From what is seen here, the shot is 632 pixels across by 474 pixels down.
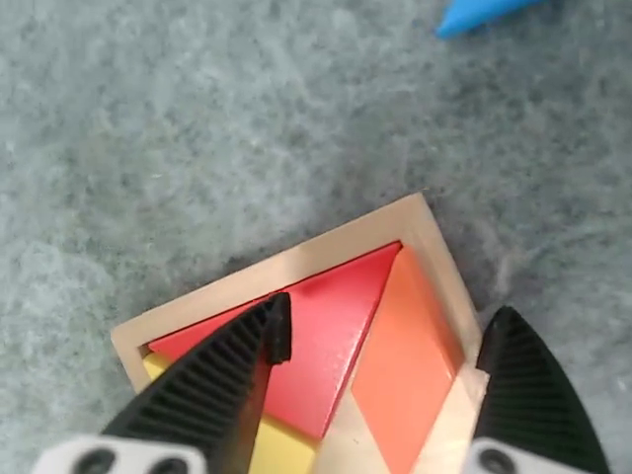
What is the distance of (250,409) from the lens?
0.094 meters

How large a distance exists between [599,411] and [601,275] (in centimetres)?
3.8

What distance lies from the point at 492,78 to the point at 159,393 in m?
0.107

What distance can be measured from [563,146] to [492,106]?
0.79 inches

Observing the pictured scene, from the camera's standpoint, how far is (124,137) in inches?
6.14

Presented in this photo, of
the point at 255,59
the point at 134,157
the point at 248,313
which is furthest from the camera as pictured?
the point at 134,157

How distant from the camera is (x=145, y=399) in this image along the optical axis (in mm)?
85

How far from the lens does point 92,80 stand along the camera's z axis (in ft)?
0.513

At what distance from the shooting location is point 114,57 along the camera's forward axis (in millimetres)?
152

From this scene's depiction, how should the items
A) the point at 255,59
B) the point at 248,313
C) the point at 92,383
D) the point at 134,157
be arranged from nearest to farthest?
the point at 248,313 < the point at 255,59 < the point at 134,157 < the point at 92,383

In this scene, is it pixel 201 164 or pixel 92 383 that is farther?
pixel 92 383

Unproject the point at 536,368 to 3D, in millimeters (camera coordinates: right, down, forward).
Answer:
(45, 28, 96)

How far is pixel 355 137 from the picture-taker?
129 millimetres

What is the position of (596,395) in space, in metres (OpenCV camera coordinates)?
(0.073, 0.042, 0.119)

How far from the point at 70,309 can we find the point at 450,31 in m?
0.170

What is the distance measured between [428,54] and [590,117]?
43 millimetres

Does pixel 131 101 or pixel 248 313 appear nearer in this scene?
pixel 248 313

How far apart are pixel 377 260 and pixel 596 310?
5.8 centimetres

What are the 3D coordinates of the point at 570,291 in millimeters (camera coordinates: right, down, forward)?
(64, 14, 117)

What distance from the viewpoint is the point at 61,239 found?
0.174 m

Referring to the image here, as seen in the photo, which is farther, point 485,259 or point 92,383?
point 92,383

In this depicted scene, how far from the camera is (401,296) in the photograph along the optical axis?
12.4cm

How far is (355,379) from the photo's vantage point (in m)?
0.132
